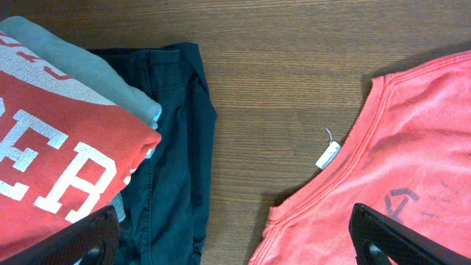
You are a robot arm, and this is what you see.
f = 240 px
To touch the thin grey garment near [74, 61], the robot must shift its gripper 137 millimetres to the left, 38 millimetres up and 136 millimetres forward.
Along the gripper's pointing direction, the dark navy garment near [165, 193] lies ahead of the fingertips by 105 millimetres.
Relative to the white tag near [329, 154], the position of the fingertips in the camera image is lower.
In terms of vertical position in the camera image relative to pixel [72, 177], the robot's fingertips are further down.
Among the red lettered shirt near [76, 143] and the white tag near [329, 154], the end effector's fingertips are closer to the red lettered shirt.
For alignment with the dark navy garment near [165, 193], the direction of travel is left.
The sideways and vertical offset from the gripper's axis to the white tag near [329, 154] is 99 millimetres to the right and 60 millimetres down.
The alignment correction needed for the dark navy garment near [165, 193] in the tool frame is 66 millimetres to the left and 77 millimetres down.
